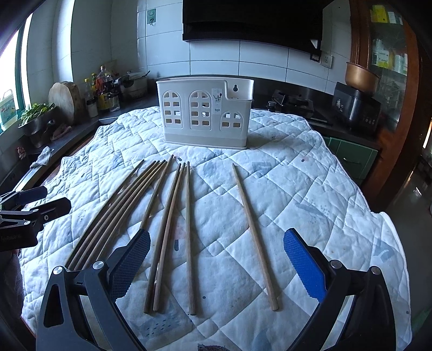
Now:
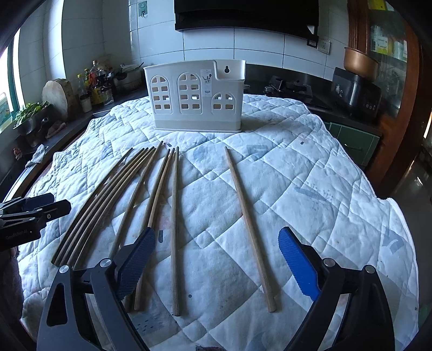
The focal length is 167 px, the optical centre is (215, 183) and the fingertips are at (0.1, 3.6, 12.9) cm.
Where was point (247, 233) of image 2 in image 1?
[253, 243]
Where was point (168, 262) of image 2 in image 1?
[184, 268]
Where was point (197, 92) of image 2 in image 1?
[208, 109]
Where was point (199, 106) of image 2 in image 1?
[209, 123]
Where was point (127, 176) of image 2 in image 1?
[141, 188]
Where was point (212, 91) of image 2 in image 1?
[222, 110]
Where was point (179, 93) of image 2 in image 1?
[191, 110]
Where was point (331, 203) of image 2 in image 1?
[327, 217]
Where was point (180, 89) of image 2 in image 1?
[191, 105]
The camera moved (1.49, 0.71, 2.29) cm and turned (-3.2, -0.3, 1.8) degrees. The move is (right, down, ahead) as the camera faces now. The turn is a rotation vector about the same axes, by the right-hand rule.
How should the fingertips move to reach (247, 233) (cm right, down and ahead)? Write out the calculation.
Match in image 1: (253, 243)
Lens distortion: small
Without the rotation = (253, 243) rotated by (3.2, 0.3, -1.8) degrees = (255, 232)
Shift in x = 255 - 247 = 8 px, too small to triangulate
Depth ≈ 16.3 cm
Right of the camera ≈ 3.3 cm
Down from the camera ≈ 5.0 cm
From the fingertips = (right, down, depth) - fingertips = (3.3, 5.0, 16.3) - (0.1, 3.6, 12.9) = (3.2, 1.4, 3.4) cm
Between the fingers? no
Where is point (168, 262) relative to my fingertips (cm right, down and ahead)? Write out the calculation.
Match in image 1: (184, 268)
Lens distortion: too large to triangulate
Depth ≈ 14.0 cm
Right of the camera ≈ -4.4 cm
Down from the camera ≈ 7.4 cm
From the fingertips = (right, down, depth) - fingertips = (-4.4, 7.4, 14.0) - (0.1, 3.6, 12.9) = (-4.5, 3.8, 1.1) cm
Between the fingers? no
